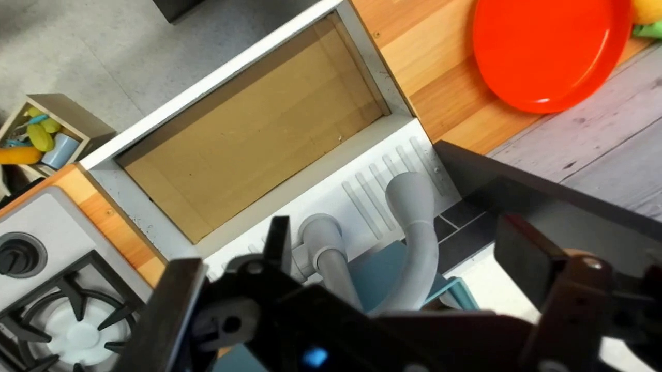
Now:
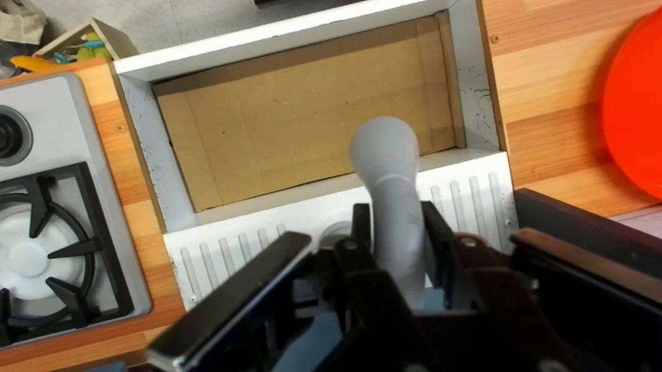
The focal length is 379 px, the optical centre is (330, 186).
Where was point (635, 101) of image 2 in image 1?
[502, 44]
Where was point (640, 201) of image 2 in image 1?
[530, 117]
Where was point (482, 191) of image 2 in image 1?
[408, 154]
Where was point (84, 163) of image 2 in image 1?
[93, 251]
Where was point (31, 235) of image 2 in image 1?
[78, 319]
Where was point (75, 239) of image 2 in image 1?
[113, 309]
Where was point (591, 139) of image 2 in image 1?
[480, 84]
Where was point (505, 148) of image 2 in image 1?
[415, 114]
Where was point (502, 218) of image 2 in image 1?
[431, 168]
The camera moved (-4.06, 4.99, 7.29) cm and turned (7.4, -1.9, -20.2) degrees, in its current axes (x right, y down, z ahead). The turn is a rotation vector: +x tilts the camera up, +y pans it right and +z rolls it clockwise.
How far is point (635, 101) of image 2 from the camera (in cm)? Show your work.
In image 1: (502, 44)
Lens distortion: small
Corrected for the turn = (502, 44) rotated by (-7.4, 1.9, 20.2) degrees = (542, 163)
Shift in x = 542 - 635 = -93 px
Pixels from centre = 542 - 330 = 212 px
Depth = (focal length × move right - pixels from centre × move ahead) / shift = (379 × (-4.06) - 212 × 7.29) / (-93) = (-1538.74 - 1545.48) / (-93) = -3084.22 / (-93) = 33.2 cm
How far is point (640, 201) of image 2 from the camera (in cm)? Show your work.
In image 1: (530, 117)
Lens distortion: small
Corrected for the turn = (530, 117) rotated by (-7.4, 1.9, 20.2) degrees = (549, 241)
Shift in x = 549 - 640 = -91 px
Pixels from centre = 549 - 330 = 219 px
Depth = (focal length × move right - pixels from centre × move ahead) / shift = (379 × (-4.06) - 219 × 7.29) / (-91) = (-1538.74 - 1596.51) / (-91) = -3135.25 / (-91) = 34.5 cm
